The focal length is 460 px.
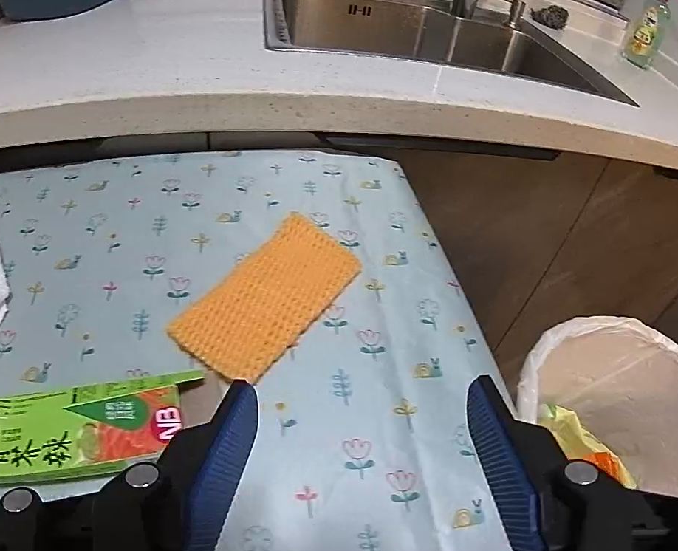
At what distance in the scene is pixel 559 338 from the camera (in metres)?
0.333

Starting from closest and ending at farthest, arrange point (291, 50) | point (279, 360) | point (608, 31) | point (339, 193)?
point (279, 360), point (339, 193), point (291, 50), point (608, 31)

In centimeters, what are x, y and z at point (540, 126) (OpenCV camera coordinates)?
(22.2, -16.5, 45.1)

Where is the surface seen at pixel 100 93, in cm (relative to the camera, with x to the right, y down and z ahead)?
(-22.2, -16.6, 35.4)

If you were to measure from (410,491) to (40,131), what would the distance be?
16.91 inches

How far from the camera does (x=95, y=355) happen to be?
0.256m

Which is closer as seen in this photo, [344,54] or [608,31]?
[344,54]

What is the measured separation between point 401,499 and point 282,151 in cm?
33.1

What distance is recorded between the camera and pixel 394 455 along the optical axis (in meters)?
0.240

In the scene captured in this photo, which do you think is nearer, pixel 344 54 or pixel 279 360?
pixel 279 360

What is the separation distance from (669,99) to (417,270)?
77.1 centimetres

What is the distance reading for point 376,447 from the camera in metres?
0.242

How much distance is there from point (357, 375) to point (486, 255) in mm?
415

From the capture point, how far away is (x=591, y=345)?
369 millimetres

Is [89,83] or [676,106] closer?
[89,83]

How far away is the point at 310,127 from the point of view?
0.412m

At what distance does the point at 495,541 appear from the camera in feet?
0.677

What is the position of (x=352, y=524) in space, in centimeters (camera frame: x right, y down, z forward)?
(0.6, 12.8, 21.0)

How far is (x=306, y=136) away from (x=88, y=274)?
243mm

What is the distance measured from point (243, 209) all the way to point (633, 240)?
66.1 centimetres

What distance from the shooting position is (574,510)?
0.219 ft

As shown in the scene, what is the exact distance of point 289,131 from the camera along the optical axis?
413 millimetres

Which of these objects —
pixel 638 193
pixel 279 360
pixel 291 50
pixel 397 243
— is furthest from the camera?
pixel 638 193
